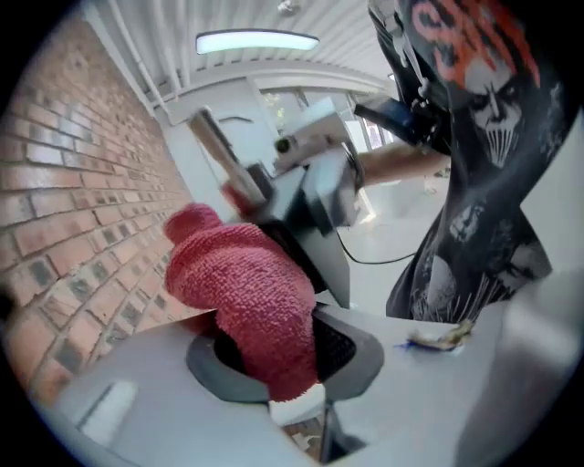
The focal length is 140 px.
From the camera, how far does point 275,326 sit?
6.5cm

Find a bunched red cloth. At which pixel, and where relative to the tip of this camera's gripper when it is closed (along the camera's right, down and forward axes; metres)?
[253,292], offset (-0.030, -0.022, -0.043)

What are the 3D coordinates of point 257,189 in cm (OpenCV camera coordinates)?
(-2.5, -2.9, 9.0)

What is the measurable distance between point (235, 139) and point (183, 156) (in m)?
0.709

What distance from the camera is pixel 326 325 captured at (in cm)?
6.9

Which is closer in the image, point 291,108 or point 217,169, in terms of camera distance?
point 217,169

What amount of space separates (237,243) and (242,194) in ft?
0.117

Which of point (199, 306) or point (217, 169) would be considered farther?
point (217, 169)

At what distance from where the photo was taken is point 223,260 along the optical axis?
0.228 feet

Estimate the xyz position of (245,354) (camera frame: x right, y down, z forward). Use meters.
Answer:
(-0.029, 0.071, 0.061)

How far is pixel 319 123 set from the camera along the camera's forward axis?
11.1 cm

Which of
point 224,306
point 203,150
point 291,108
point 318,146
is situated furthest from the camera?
point 291,108

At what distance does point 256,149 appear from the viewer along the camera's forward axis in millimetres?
1710

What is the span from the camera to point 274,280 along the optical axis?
0.073 meters

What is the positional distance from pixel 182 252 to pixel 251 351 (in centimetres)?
7.1

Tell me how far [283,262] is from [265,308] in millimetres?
28

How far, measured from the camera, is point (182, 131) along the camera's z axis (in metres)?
1.198

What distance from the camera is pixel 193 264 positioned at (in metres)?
0.068
